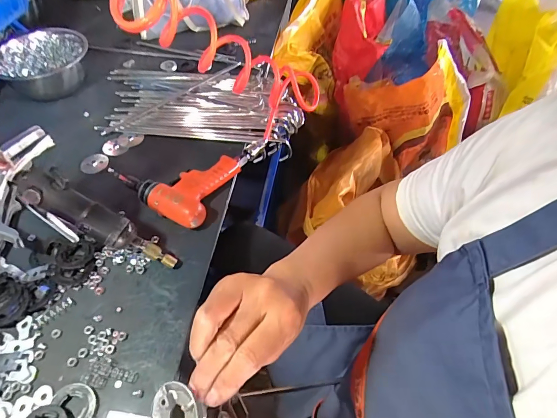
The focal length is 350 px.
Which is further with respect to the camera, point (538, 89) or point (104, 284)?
point (538, 89)

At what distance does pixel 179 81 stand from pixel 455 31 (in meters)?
0.86

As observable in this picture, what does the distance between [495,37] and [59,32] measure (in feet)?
3.77

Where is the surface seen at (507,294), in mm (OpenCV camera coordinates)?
(144, 54, 219)

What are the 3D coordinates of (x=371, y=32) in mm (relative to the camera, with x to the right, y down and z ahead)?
(290, -553, 1084)

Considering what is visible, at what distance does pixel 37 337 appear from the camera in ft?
1.36

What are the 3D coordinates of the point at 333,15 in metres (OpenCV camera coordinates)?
(0.159, -0.564, 1.010)

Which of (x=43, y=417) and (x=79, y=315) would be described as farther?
(x=79, y=315)

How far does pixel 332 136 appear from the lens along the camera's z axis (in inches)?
46.83

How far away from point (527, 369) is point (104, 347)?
16.14 inches

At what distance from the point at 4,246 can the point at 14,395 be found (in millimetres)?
203

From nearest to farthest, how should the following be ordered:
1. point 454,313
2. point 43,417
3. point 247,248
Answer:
point 454,313 → point 43,417 → point 247,248

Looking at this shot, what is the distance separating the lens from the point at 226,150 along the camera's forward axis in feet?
2.11

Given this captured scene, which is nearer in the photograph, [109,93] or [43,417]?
[43,417]

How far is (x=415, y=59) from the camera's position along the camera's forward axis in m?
1.11

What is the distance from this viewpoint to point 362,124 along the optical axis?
102.9 cm

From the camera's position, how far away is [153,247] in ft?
1.50

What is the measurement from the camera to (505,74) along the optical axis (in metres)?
1.03

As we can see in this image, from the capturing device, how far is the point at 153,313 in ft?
1.43

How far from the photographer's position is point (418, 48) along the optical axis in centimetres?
112.3

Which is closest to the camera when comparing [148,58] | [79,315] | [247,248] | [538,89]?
[79,315]

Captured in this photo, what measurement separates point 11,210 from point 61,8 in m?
0.86

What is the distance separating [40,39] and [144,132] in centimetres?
35.3
